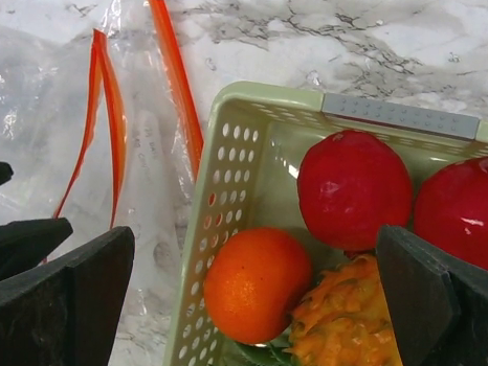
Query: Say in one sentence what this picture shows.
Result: A gripper is over a light green basket holding red and orange round fruit and a bumpy yellow-orange item, with clear plastic with orange strips lying beside it.
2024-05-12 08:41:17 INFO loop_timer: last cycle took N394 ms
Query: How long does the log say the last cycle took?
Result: The log says the last cycle took N394 ms.
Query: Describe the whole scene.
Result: A pale green basket with holes in its side sits on a white and grey marbled surface, holding red and orange round fruit-like items and a bumpy yellow-orange one. To its left is clear plastic with orange-red strips. Dark gripper parts come into view from the left and right edges.
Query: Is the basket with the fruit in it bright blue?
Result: No, it's pale green.
